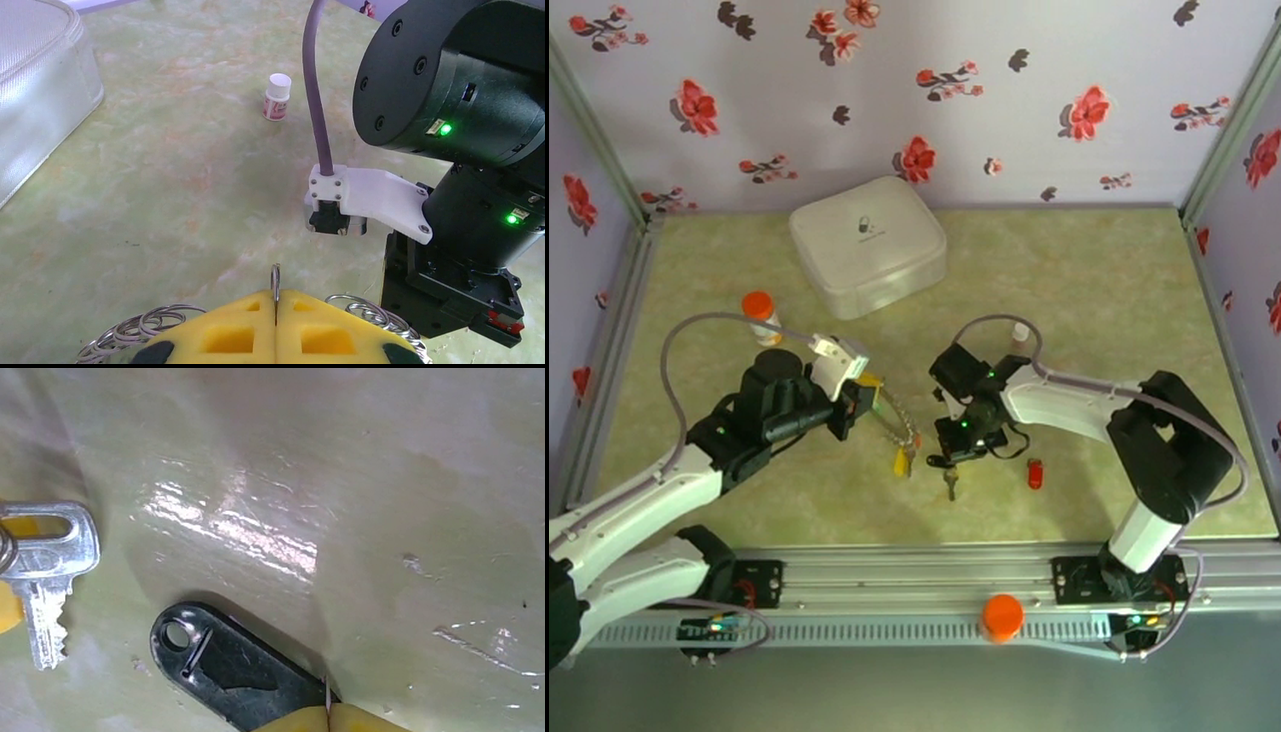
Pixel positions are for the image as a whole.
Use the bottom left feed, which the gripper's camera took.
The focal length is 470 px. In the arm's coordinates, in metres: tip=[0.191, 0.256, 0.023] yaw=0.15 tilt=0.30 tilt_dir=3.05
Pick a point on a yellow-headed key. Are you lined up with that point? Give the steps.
Yellow-headed key: pixel (32, 551)
Where the gripper would land: (343, 692)
Offset right in the image ≈ -0.064 m
Offset up in the image ≈ 0.033 m
Image right, in the arm's axes = (cos(yaw), sin(yaw)) = (cos(0.15), sin(0.15)) = (0.989, 0.149)
Image up, in the arm's axes = (-sin(yaw), cos(yaw)) = (-0.149, 0.989)
Move = offset right * image right + offset up * image up = -0.064 * (0.989, 0.149) + 0.033 * (-0.149, 0.989) = (-0.068, 0.023) m
Goal = tip + move = (0.191, 0.256) + (-0.068, 0.023) = (0.123, 0.279) m
Distance to move = sqrt((-0.068)^2 + 0.023^2) = 0.072 m
Lined up (within 0.02 m)? 0.072 >= 0.02, so no
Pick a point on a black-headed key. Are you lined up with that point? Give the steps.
Black-headed key: pixel (221, 659)
Where the gripper would land: (343, 692)
Offset right in the image ≈ -0.026 m
Offset up in the image ≈ 0.007 m
Image right, in the arm's axes = (cos(yaw), sin(yaw)) = (cos(0.15), sin(0.15)) = (0.989, 0.149)
Image up, in the arm's axes = (-sin(yaw), cos(yaw)) = (-0.149, 0.989)
Move = offset right * image right + offset up * image up = -0.026 * (0.989, 0.149) + 0.007 * (-0.149, 0.989) = (-0.027, 0.003) m
Goal = tip + move = (0.191, 0.256) + (-0.027, 0.003) = (0.164, 0.259) m
Distance to move = sqrt((-0.027)^2 + 0.003^2) = 0.027 m
Lined up (within 0.02 m)? 0.027 >= 0.02, so no
